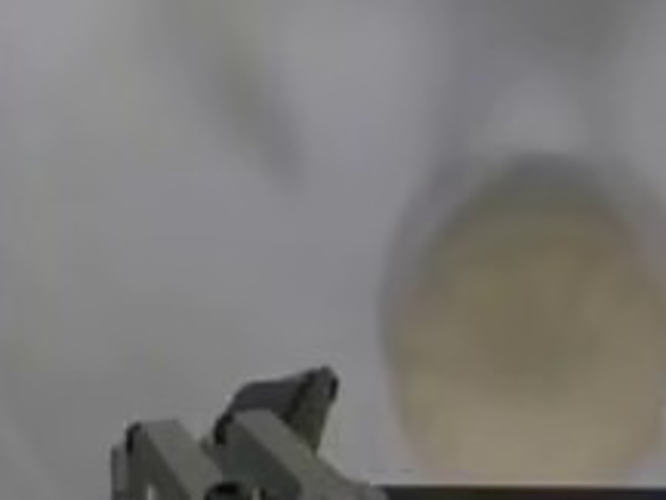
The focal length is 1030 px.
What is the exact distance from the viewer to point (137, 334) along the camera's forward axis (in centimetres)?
29.7

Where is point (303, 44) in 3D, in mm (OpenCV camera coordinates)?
(-8, -58, 289)

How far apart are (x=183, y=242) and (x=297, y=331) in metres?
0.041

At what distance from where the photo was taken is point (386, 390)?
0.298 m

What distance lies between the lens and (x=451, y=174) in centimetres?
29.1

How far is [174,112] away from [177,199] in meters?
0.024

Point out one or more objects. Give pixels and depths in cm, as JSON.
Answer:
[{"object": "baozi", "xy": [531, 325], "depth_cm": 29.1}]

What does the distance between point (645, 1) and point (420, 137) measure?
0.249 feet

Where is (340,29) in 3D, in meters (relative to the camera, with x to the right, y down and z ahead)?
(0.003, -0.062, 0.288)

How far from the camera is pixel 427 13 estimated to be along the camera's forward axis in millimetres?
286

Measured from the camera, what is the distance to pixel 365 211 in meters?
0.294

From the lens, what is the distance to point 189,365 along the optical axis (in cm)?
29.9

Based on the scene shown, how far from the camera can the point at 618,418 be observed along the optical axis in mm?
292

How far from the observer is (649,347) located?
11.44 inches

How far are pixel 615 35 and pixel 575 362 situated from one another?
9.5cm
